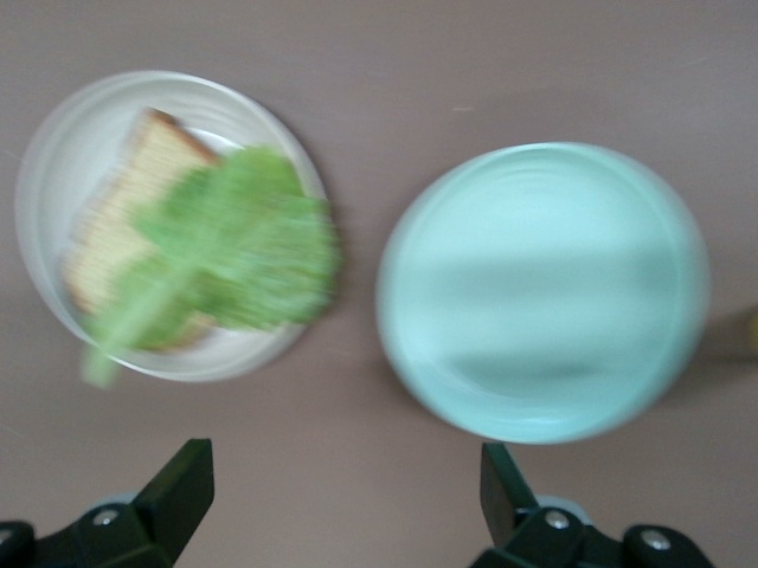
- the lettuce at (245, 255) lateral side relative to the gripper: Left.
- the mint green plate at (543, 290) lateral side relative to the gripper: Right.
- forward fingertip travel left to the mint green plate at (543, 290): 159 mm.
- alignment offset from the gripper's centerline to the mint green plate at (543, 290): 124 mm right, then 38 mm up.
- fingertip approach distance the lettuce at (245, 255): 132 mm.
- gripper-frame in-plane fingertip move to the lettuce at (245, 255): 73 mm left, then 64 mm up.
